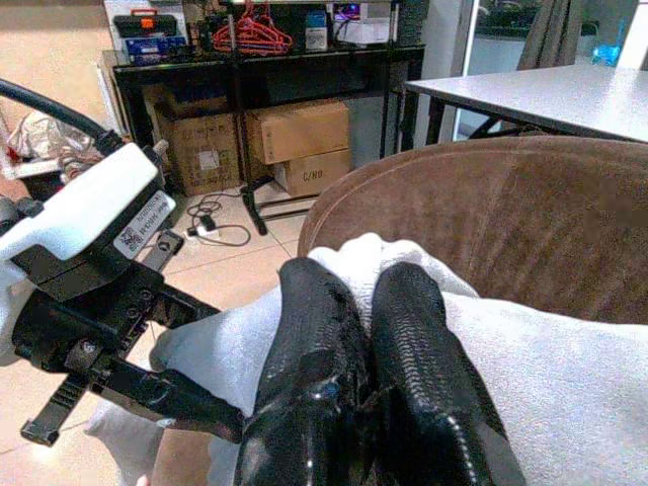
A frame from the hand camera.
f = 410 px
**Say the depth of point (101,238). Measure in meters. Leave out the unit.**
0.120

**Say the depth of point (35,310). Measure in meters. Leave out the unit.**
0.149

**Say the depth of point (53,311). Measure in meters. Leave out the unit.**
0.152

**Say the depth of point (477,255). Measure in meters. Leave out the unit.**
0.600

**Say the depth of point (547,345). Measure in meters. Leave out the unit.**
0.093

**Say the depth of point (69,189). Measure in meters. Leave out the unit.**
0.122

